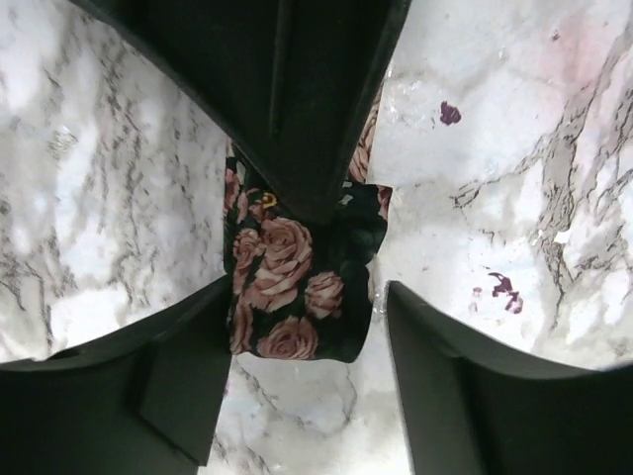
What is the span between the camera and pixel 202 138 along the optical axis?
5.49 inches

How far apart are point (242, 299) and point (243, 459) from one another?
100mm

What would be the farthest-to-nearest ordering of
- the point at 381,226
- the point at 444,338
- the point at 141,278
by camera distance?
the point at 141,278 > the point at 381,226 > the point at 444,338

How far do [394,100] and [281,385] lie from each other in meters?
0.126

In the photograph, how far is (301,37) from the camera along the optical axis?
92 millimetres

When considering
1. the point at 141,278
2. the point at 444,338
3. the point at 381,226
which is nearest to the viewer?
the point at 444,338

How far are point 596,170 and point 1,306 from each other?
0.805ft

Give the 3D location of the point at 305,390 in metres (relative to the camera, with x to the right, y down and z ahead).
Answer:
(-0.006, 0.065, 0.171)

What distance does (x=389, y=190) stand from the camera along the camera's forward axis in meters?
0.130

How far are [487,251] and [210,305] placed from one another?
11.8 centimetres

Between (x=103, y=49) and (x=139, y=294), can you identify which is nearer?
(x=103, y=49)

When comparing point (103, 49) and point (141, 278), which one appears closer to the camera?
point (103, 49)

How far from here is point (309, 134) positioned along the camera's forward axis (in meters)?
0.110

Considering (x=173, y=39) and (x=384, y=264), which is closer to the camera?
(x=173, y=39)

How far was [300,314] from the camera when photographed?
11.4cm

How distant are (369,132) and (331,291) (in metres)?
0.065

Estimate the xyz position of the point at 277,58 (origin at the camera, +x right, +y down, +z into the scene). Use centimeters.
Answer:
(-1.0, -4.5, 9.5)

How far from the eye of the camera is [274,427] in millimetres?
173

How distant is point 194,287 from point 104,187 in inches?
1.93

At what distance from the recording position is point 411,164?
0.499 feet

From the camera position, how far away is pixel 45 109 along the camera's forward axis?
0.131 metres

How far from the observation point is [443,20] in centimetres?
14.0

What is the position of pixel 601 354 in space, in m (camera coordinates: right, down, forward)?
(0.139, 0.055, 0.188)
